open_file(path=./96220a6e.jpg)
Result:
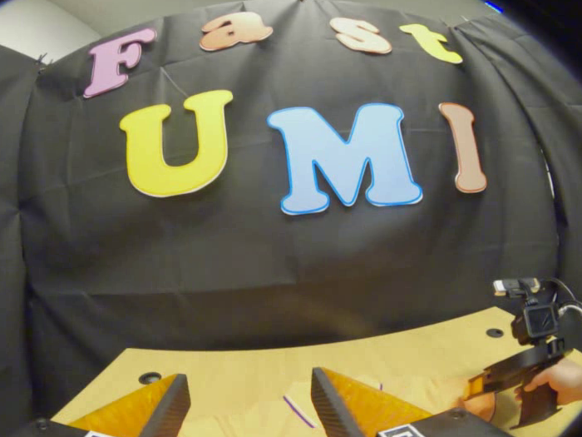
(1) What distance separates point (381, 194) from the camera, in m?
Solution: Roughly 0.641 metres.
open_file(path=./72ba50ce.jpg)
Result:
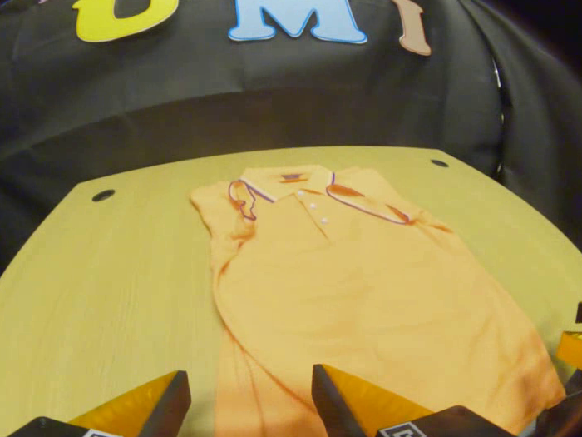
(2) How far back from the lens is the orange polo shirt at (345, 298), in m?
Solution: Roughly 0.246 metres.
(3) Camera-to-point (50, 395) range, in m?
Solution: Roughly 0.109 metres.
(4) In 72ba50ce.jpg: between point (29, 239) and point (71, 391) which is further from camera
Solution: Point (29, 239).
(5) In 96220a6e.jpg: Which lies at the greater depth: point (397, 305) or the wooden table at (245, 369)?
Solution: Point (397, 305).
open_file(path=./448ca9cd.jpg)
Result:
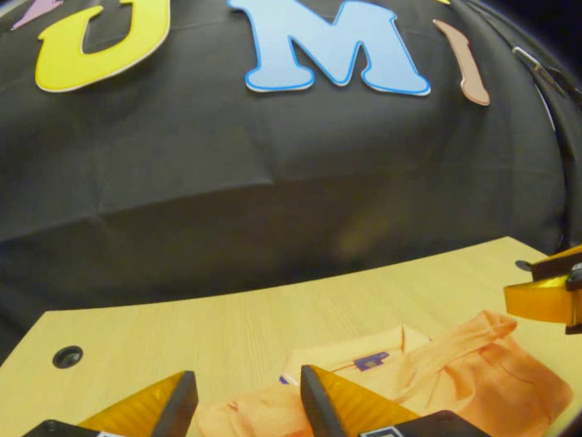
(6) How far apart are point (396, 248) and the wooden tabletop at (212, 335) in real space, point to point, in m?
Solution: Roughly 0.365 metres.
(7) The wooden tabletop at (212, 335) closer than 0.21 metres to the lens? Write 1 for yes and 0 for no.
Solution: 0
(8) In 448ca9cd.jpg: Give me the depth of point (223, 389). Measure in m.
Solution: Roughly 0.215 metres.
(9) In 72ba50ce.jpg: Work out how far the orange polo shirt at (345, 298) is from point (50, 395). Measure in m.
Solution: Roughly 0.316 metres.
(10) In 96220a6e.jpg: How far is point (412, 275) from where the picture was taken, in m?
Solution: Roughly 0.650 metres.
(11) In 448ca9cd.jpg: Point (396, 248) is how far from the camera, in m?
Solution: Roughly 0.475 metres.
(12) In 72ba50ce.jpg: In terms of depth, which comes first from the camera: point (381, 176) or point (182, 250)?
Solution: Point (182, 250).
